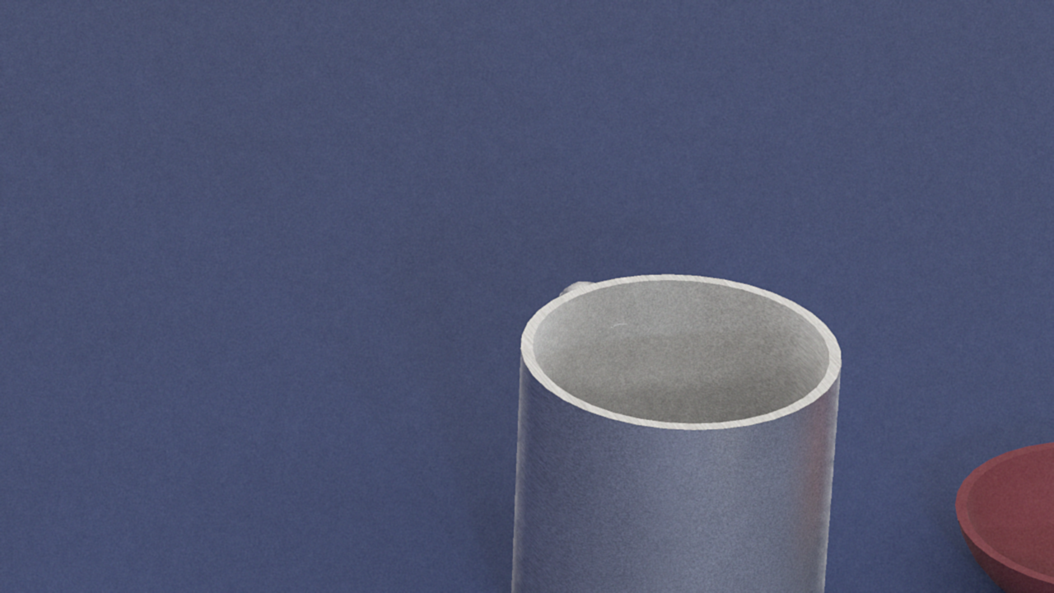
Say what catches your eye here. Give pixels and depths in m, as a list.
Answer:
- mug (672,478): 1.203 m

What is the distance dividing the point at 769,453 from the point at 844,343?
213 millimetres

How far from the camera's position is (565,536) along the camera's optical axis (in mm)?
1225

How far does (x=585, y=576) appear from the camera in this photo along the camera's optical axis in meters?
1.23

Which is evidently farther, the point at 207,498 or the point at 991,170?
the point at 991,170

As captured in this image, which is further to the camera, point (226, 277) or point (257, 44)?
point (257, 44)

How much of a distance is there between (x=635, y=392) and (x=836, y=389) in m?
0.08

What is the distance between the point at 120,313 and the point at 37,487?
0.10m

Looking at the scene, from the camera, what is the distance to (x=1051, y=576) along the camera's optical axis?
4.247 ft

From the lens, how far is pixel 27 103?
154.0 centimetres

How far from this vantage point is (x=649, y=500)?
3.961ft

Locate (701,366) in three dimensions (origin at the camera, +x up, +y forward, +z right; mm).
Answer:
(-19, 1278, 47)

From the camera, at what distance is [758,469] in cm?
120.8

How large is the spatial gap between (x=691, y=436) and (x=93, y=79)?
41.7 centimetres

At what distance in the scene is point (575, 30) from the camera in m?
1.60

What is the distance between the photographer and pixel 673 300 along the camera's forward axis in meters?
1.27

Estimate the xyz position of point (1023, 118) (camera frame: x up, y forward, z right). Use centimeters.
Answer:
(5.8, 155.5, 16.2)
